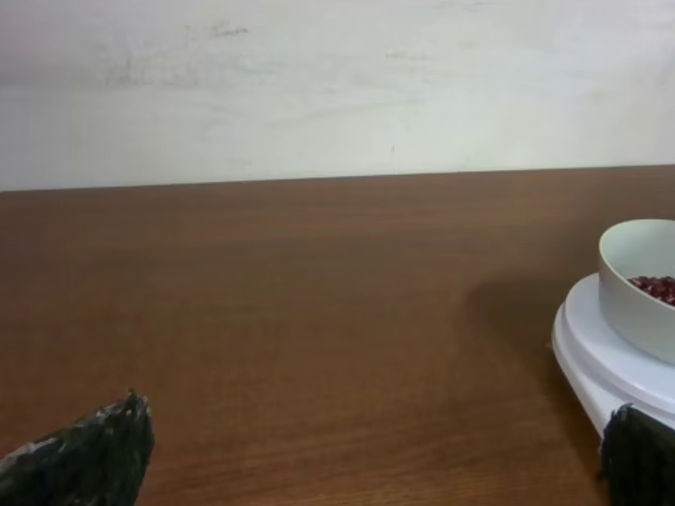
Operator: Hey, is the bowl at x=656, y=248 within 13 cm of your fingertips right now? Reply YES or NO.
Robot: NO
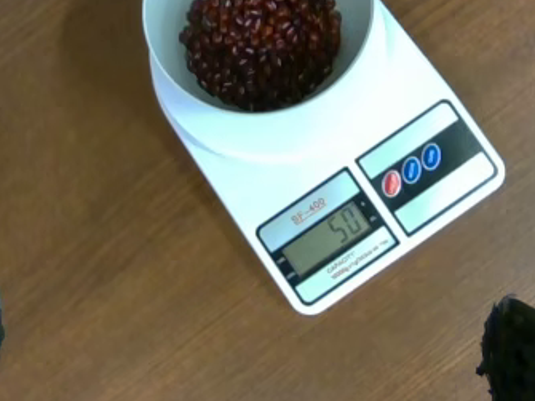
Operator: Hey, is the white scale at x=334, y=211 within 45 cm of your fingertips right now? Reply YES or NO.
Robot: YES
